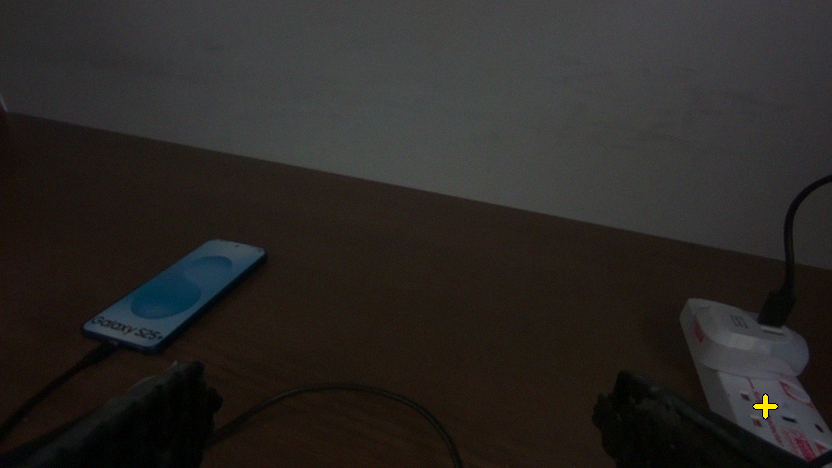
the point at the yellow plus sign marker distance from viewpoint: 0.292 metres
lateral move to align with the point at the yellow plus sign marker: 0.245 metres right
